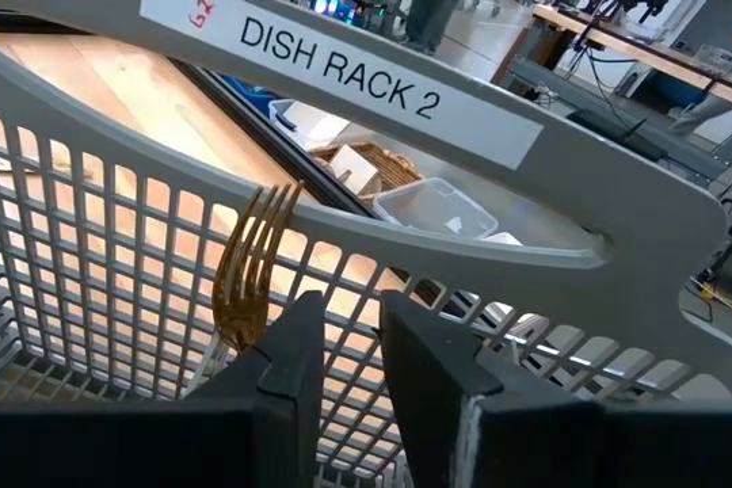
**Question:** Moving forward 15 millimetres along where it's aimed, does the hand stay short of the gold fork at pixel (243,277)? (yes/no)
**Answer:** yes

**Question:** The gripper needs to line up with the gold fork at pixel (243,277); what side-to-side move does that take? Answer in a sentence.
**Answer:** The horizontal offset in the image from the tool tip to the gold fork at pixel (243,277) is 32 millimetres left.

